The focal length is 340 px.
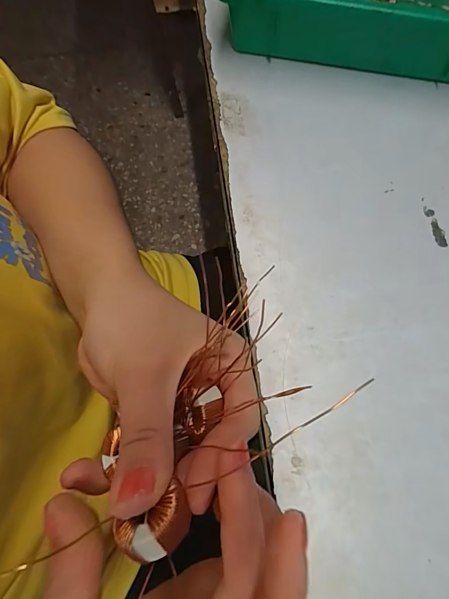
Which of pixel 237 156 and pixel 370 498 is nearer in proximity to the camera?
pixel 370 498

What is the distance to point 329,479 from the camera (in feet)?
0.663

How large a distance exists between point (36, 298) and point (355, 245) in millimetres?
207

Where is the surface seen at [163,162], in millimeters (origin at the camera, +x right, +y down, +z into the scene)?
(-184, -458, 1106)

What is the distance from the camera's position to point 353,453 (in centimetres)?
20.5

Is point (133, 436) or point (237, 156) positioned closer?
point (133, 436)

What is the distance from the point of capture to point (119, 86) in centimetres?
116.9

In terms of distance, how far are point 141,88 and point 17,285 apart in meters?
1.240

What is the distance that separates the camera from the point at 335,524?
0.196 meters

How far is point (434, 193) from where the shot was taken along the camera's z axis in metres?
0.239

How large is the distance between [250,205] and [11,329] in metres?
0.164

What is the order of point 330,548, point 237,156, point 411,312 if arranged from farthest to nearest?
point 237,156
point 411,312
point 330,548

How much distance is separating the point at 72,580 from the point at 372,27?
0.349m

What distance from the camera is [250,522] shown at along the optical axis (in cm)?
12.8

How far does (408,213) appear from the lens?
0.239 metres

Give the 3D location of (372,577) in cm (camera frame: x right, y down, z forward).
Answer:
(8.1, 14.5, 18.9)

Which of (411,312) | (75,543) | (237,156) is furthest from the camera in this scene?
(237,156)

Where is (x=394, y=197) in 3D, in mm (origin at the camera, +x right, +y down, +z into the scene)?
(133, -81, 241)

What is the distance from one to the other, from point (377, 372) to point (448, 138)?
202 millimetres

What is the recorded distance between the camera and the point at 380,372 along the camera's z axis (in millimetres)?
215

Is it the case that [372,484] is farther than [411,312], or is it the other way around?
[411,312]

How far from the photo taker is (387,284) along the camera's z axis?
229 mm
